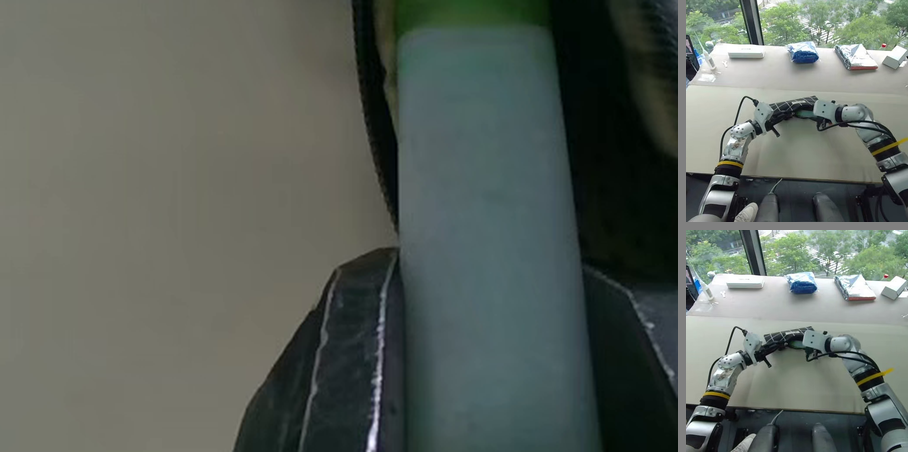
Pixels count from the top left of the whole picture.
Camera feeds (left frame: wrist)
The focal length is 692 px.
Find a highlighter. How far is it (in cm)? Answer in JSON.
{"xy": [493, 289], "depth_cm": 8.3}
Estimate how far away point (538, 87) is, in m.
0.10
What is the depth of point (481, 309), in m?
0.08
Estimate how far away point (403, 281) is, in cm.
8.9
